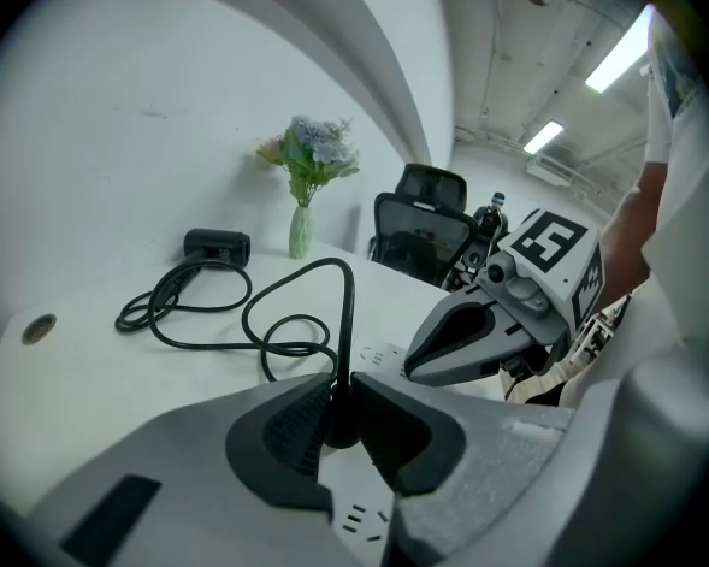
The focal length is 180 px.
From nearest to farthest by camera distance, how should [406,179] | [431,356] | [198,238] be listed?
[431,356]
[198,238]
[406,179]

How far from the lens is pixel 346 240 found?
0.961m

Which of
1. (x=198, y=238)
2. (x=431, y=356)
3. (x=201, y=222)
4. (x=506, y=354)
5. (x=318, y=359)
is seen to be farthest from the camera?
(x=201, y=222)

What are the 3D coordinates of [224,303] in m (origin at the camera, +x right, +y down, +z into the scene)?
(-0.192, 0.032, 0.233)

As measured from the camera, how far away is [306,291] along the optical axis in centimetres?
32.2

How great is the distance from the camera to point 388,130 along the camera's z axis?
909 millimetres

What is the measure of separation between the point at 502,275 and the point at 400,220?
84.5 cm

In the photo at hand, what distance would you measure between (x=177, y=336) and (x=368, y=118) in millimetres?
1055

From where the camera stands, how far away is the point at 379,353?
0.182 meters

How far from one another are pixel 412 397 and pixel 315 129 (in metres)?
0.401

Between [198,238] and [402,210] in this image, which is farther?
[402,210]

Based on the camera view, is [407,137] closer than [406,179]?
No

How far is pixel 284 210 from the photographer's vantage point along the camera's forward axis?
0.511 metres

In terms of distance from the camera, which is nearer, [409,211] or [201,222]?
[201,222]

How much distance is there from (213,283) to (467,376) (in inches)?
14.57

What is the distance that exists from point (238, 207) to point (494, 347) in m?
0.524

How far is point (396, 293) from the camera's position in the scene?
0.411 metres

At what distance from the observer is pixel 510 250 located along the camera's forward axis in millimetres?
138

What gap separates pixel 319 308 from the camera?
11.33 inches

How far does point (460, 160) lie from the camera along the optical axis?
3.613m

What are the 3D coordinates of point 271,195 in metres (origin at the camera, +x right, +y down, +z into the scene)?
(-0.231, -0.247, 0.448)

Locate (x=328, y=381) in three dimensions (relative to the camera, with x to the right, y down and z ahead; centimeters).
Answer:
(-1.5, 5.7, 9.8)

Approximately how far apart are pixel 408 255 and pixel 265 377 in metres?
0.963
